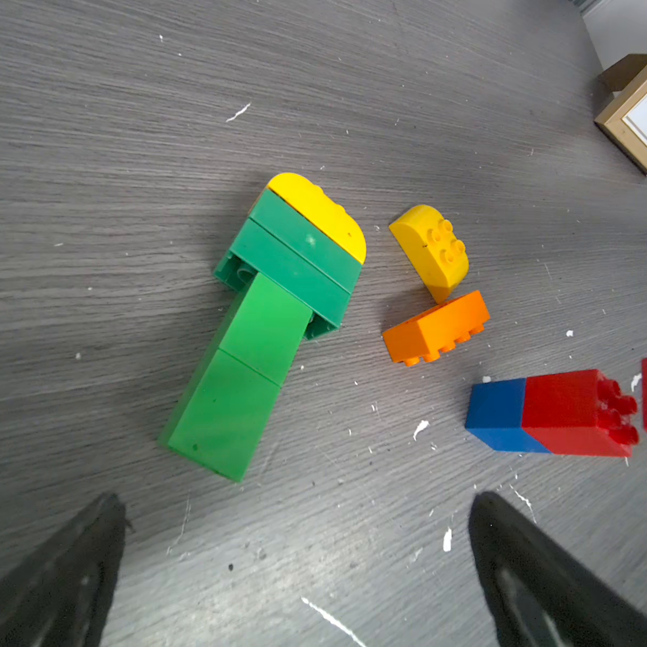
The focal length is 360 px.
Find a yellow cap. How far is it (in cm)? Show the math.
Position in the image: (319, 216)
Edges: (278, 175), (365, 246)
Span in pixels = √((365 - 278)² + (246 - 175)²) = 112 px
Physical span ≈ 5.7 cm
Depth = focal length · physical span / span in pixels = 360 · 5.7 / 112 = 18.3 cm
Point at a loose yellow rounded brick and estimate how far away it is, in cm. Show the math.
Position in the image: (431, 252)
Edges: (409, 209), (458, 285)
Span in pixels = √((458 - 409)² + (285 - 209)²) = 90 px
Physical span ≈ 5.8 cm
Depth = focal length · physical span / span in pixels = 360 · 5.8 / 90 = 23.2 cm
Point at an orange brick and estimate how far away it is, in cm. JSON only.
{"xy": [436, 328], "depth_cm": 20.4}
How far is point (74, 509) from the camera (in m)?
0.136
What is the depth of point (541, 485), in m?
0.258
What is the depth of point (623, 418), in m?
0.183
